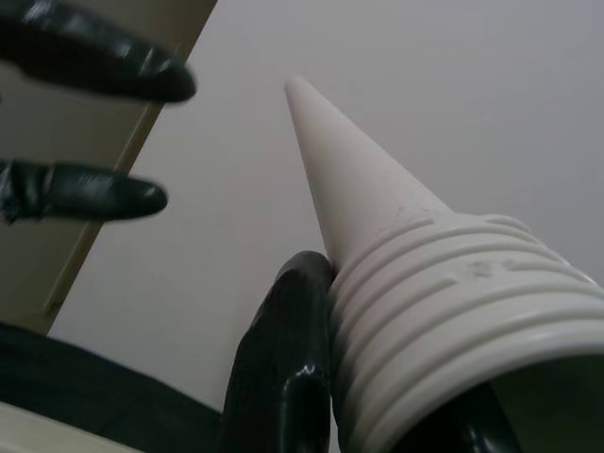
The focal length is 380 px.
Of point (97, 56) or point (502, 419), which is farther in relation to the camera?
point (97, 56)

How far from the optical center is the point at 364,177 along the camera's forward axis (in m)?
0.096

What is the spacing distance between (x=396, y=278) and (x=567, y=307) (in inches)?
1.12

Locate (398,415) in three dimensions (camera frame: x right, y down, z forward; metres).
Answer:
(0.015, 0.029, 0.057)

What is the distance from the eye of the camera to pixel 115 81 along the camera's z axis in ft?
0.429

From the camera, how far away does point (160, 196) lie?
179 millimetres

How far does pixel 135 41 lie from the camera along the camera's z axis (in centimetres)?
12.8

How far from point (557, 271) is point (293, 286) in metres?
0.046

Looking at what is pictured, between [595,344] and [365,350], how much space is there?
0.036 m

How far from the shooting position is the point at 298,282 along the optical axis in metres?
0.069

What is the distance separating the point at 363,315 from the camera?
63mm

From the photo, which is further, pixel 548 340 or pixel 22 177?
pixel 22 177

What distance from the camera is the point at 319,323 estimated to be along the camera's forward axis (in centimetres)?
6.2

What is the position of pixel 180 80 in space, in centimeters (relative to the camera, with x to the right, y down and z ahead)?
(-4.5, -5.2, 14.0)

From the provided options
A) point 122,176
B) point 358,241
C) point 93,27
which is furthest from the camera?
point 122,176

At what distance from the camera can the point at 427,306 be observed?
59 mm
